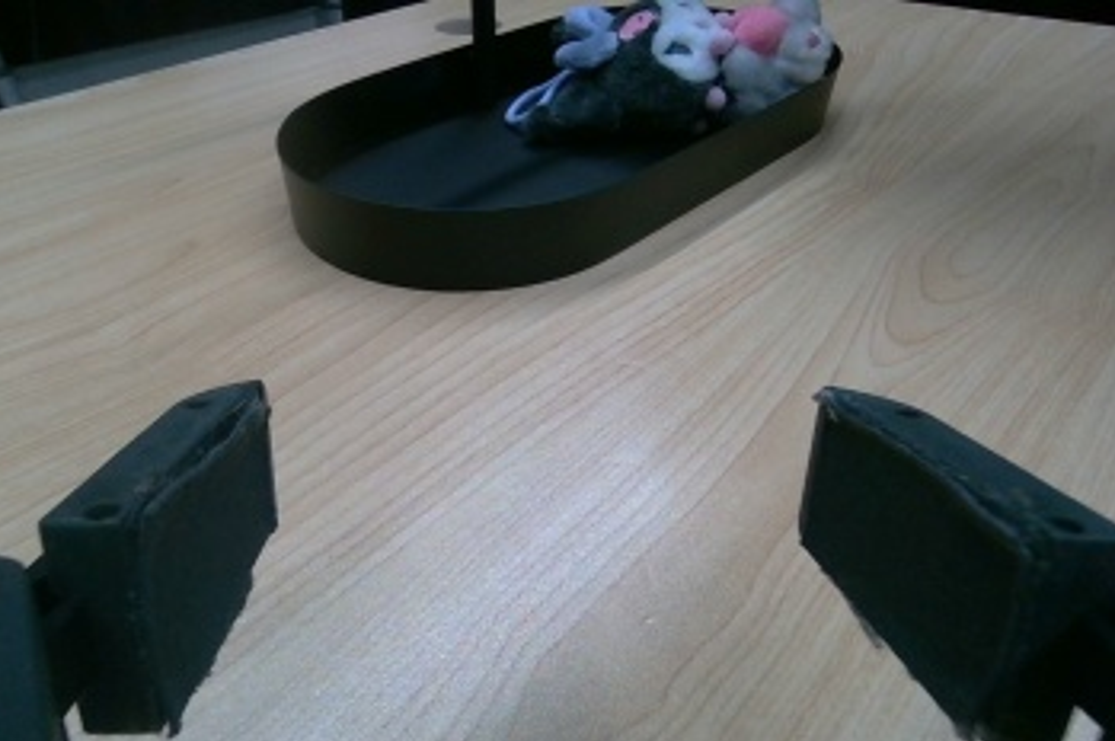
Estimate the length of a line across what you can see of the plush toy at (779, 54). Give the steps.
True size ~ 5.0 cm
Opposite edges: (722, 67), (832, 42)
Size in the image = sqrt((832 - 722)**2 + (67 - 42)**2) = 113 px
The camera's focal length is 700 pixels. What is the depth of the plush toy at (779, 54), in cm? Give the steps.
Depth = focal length * true size / size in the image = 700 * 5.0 / 113 = 31.0 cm
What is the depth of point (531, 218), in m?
0.225
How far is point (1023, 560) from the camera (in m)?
0.060
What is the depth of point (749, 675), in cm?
13.4
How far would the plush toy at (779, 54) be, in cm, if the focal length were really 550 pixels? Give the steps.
Depth = focal length * true size / size in the image = 550 * 5.0 / 113 = 24.3 cm
